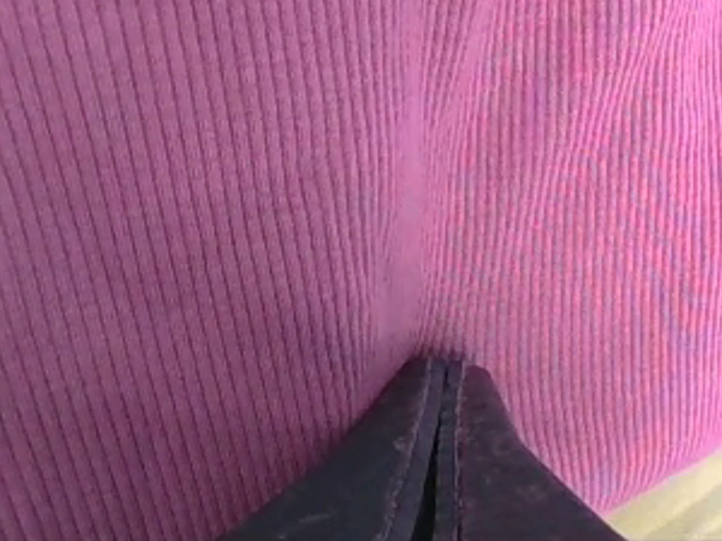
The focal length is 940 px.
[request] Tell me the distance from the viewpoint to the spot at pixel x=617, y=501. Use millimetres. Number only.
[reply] 166
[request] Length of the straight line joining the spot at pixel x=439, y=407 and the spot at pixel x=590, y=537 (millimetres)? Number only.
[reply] 43
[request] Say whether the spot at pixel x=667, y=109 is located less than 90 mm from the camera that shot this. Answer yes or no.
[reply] No.
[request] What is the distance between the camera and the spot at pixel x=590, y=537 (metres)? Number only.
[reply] 0.077
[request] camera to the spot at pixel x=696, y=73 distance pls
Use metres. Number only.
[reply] 0.152
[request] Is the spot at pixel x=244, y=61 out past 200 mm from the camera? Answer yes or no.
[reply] No.
